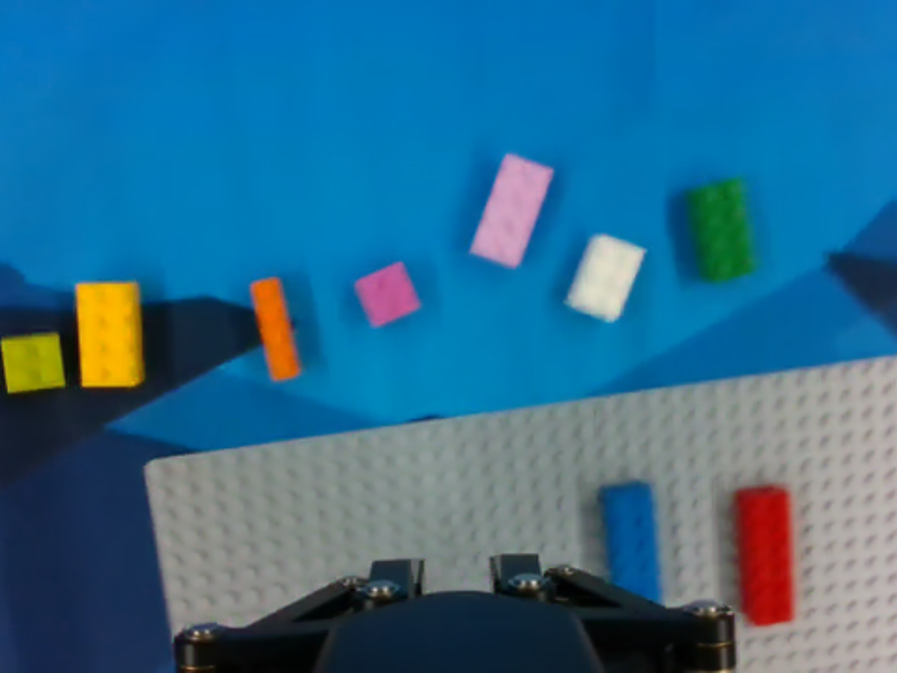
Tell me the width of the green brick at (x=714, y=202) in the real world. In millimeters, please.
18 mm.
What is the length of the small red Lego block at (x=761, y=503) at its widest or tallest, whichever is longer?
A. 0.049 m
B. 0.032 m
A
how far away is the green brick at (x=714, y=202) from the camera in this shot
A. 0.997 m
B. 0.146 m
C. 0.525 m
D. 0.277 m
D
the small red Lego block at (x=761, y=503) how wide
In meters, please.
0.018 m.
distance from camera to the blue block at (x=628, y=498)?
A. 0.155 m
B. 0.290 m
B
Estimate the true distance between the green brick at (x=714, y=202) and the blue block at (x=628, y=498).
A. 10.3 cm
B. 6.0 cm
A
